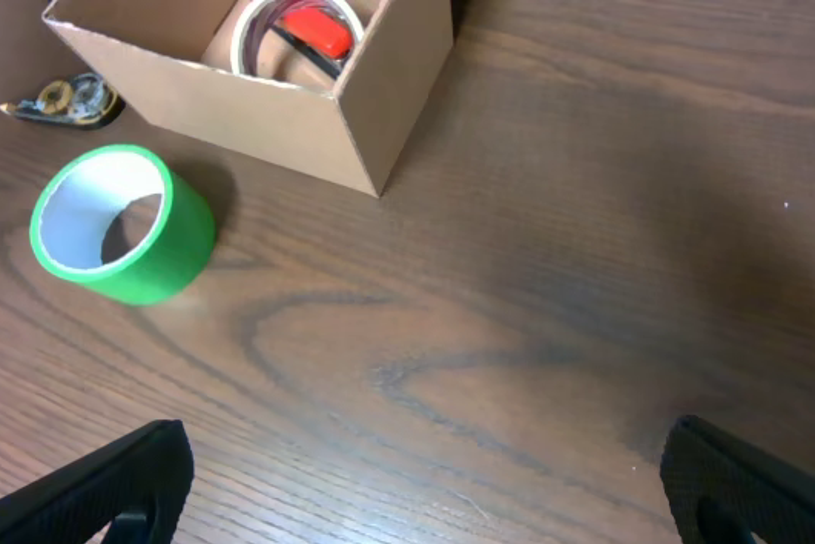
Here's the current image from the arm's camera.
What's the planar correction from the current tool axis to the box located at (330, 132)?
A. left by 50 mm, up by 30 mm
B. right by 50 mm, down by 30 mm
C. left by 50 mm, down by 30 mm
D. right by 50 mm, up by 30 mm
A

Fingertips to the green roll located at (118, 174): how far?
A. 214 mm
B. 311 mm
B

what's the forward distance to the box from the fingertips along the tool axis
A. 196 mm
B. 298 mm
A

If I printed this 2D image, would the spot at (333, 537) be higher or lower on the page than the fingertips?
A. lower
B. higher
A

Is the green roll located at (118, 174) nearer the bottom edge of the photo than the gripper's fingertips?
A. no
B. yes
A

